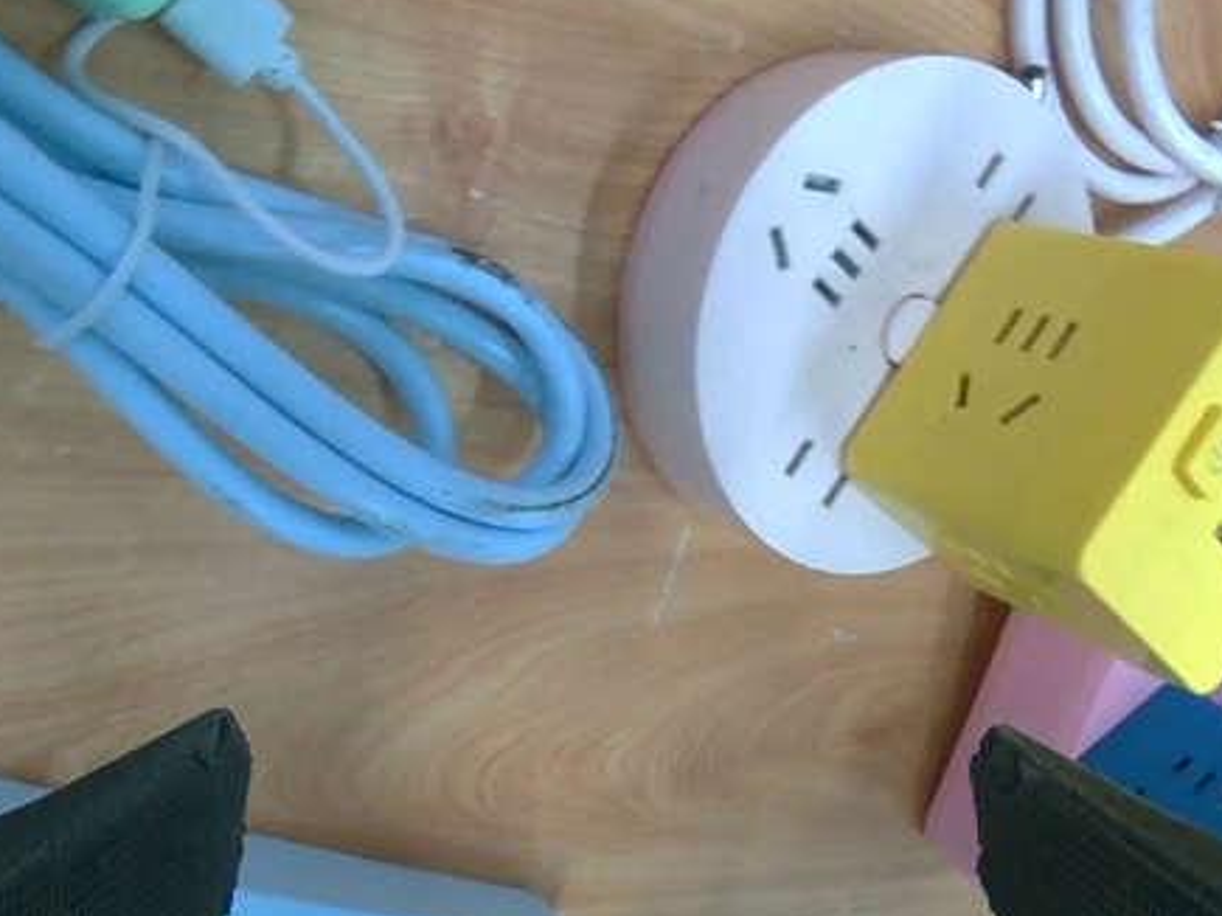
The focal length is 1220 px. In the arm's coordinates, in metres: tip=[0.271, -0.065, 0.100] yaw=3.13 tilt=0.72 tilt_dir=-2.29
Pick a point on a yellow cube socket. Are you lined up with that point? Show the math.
Yellow cube socket: pixel (1111, 436)
Spot straight below the gripper: (364, 531)
Offset right in the image ≈ 0.099 m
Offset up in the image ≈ 0.025 m
Image right, in the arm's axes = (cos(yaw), sin(yaw)) = (cos(3.13), sin(3.13)) = (-1.000, 0.012)
Image up, in the arm's axes = (-sin(yaw), cos(yaw)) = (-0.012, -1.000)
Move = offset right × image right + offset up × image up = 0.099 × (-1.000, 0.012) + 0.025 × (-0.012, -1.000) = (-0.099, -0.024) m
Target = tip + move = (0.271, -0.065) + (-0.099, -0.024) = (0.172, -0.089) m
Distance to move = √((-0.099)² + (-0.024)²) = 0.102 m
Lined up (within 0.02 m)? 0.102 ≥ 0.02, so no
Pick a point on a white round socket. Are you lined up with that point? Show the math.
White round socket: pixel (838, 184)
Spot straight below the gripper: (364, 531)
Offset right in the image ≈ 0.080 m
Offset up in the image ≈ 0.062 m
Image right, in the arm's axes = (cos(yaw), sin(yaw)) = (cos(3.13), sin(3.13)) = (-1.000, 0.012)
Image up, in the arm's axes = (-sin(yaw), cos(yaw)) = (-0.012, -1.000)
Move = offset right × image right + offset up × image up = 0.080 × (-1.000, 0.012) + 0.062 × (-0.012, -1.000) = (-0.081, -0.061) m
Target = tip + move = (0.271, -0.065) + (-0.081, -0.061) = (0.190, -0.126) m
Distance to move = √((-0.081)² + (-0.061)²) = 0.101 m
Lined up (within 0.02 m)? 0.101 ≥ 0.02, so no
